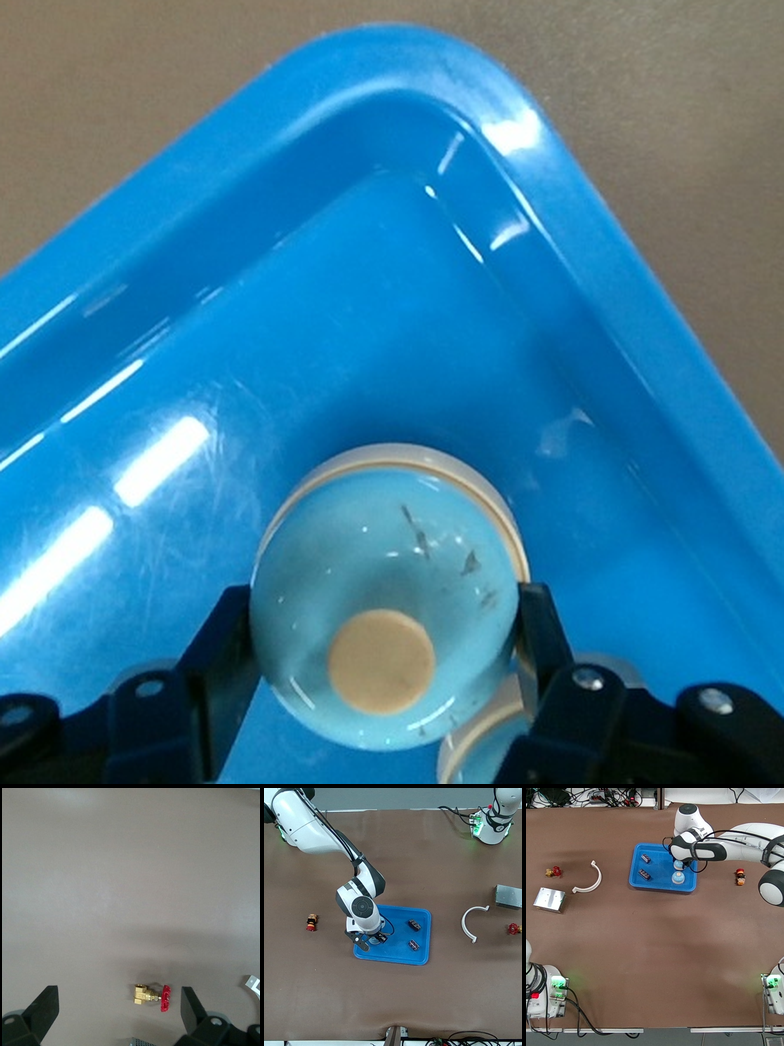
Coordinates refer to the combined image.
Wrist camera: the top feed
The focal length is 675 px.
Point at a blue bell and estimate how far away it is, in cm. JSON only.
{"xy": [386, 596], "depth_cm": 12.7}
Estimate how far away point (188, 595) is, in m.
0.178
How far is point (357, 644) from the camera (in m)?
0.123
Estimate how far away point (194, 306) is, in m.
0.165
